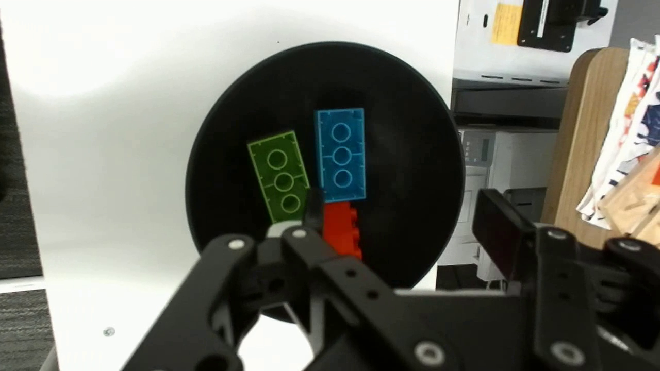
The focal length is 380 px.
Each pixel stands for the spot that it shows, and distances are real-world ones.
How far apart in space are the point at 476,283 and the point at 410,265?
3.983ft

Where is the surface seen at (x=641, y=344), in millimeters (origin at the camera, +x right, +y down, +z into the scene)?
(86, 44, 106)

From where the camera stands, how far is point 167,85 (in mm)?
243

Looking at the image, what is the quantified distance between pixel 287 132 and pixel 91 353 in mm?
210

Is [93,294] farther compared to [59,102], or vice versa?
[93,294]

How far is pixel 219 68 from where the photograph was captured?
249mm

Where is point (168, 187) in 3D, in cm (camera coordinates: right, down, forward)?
(-11.1, 0.0, 25.7)

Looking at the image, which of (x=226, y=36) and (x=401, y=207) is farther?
(x=401, y=207)

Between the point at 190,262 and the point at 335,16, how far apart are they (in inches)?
7.97

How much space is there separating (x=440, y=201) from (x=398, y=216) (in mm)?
39

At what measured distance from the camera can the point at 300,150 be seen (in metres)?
0.269

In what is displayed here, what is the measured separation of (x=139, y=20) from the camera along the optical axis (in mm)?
230

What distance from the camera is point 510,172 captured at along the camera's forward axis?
0.950m

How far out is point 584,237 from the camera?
1.590 ft

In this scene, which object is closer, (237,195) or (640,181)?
(237,195)

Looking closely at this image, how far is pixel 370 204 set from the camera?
0.292 m

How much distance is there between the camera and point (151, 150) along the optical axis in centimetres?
24.9

